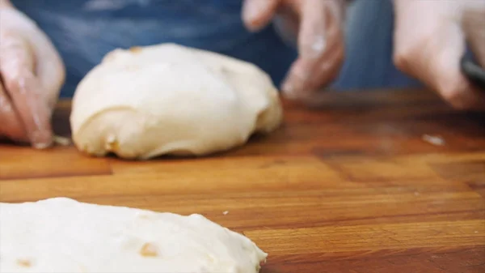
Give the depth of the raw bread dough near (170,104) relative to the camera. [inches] 34.0 inches, roughly.
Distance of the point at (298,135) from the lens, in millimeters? Somewhere near 953 millimeters.
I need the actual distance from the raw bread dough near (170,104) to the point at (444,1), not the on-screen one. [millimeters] Best guess: 319 millimeters.
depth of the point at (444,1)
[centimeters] 94.4 centimeters from the camera.
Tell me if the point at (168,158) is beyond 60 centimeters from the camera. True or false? True
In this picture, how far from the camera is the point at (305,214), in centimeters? About 77.2 centimeters from the camera.
